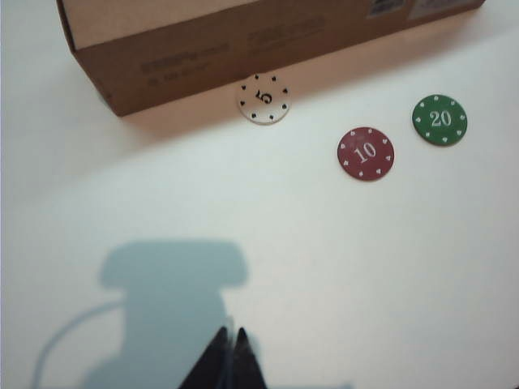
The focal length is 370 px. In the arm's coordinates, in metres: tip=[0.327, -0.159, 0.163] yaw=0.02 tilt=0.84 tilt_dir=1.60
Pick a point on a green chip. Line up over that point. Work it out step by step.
Green chip: at (439, 121)
Going straight down, the gripper lands at: (250, 331)
Offset right in the image ≈ 0.129 m
Offset up in the image ≈ 0.144 m
Image right, in the arm's axes = (cos(yaw), sin(yaw)) = (cos(0.02), sin(0.02)) = (1.000, 0.020)
Image up, in the arm's axes = (-sin(yaw), cos(yaw)) = (-0.020, 1.000)
Move = offset right × image right + offset up × image up = 0.129 × (1.000, 0.020) + 0.144 × (-0.020, 1.000) = (0.126, 0.147) m
Goal = tip + move = (0.327, -0.159) + (0.126, 0.147) = (0.453, -0.012) m
Length of the move = √(0.126² + 0.147²) = 0.194 m
Lined up before moving (within 0.02 m)? 0.194 ≥ 0.02, so no
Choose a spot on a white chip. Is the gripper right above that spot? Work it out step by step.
White chip: at (263, 99)
Going straight down, the gripper lands at: (250, 331)
Offset right in the image ≈ 0.003 m
Offset up in the image ≈ 0.154 m
Image right, in the arm's axes = (cos(yaw), sin(yaw)) = (cos(0.02), sin(0.02)) = (1.000, 0.020)
Image up, in the arm's axes = (-sin(yaw), cos(yaw)) = (-0.020, 1.000)
Move = offset right × image right + offset up × image up = 0.003 × (1.000, 0.020) + 0.154 × (-0.020, 1.000) = (0.000, 0.154) m
Goal = tip + move = (0.327, -0.159) + (0.000, 0.154) = (0.327, -0.005) m
Length of the move = √(0.000² + 0.154²) = 0.154 m
Lined up (within 0.02 m)? 0.154 ≥ 0.02, so no
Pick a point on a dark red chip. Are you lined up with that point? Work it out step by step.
Dark red chip: at (366, 153)
Going straight down, the gripper lands at: (250, 331)
Offset right in the image ≈ 0.076 m
Offset up in the image ≈ 0.117 m
Image right, in the arm's axes = (cos(yaw), sin(yaw)) = (cos(0.02), sin(0.02)) = (1.000, 0.020)
Image up, in the arm's axes = (-sin(yaw), cos(yaw)) = (-0.020, 1.000)
Move = offset right × image right + offset up × image up = 0.076 × (1.000, 0.020) + 0.117 × (-0.020, 1.000) = (0.074, 0.119) m
Goal = tip + move = (0.327, -0.159) + (0.074, 0.119) = (0.401, -0.040) m
Length of the move = √(0.074² + 0.119²) = 0.140 m
Lined up (within 0.02 m)? 0.140 ≥ 0.02, so no
